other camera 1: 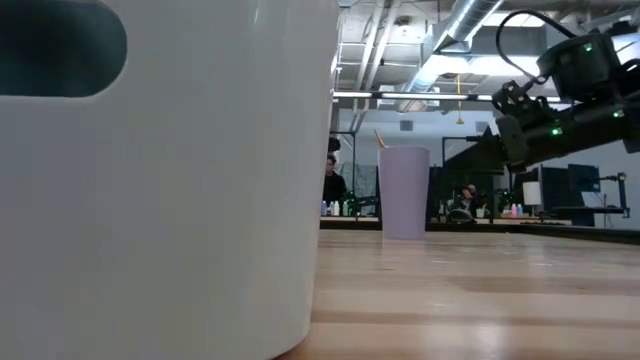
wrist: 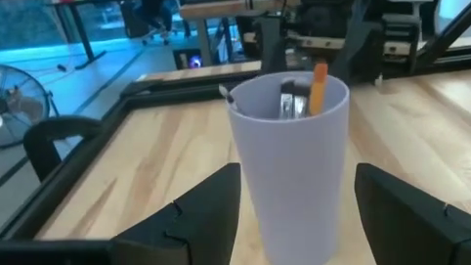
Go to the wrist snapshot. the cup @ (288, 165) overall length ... 14.3cm.
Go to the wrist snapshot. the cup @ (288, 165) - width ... 6.4cm.
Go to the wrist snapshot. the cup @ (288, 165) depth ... 18.3cm.
